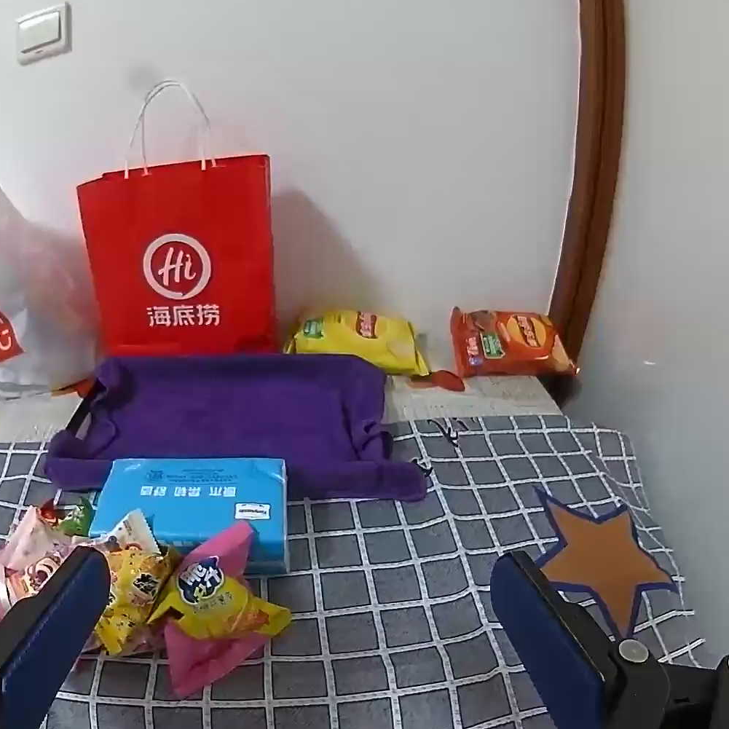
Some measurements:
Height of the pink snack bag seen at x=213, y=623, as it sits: 6.9 cm.
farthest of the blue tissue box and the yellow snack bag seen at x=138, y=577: The blue tissue box.
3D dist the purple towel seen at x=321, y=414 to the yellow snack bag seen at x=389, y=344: 15.5 cm.
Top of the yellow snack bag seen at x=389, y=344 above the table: 5.0 cm.
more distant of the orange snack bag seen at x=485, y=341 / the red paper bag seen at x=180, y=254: The orange snack bag.
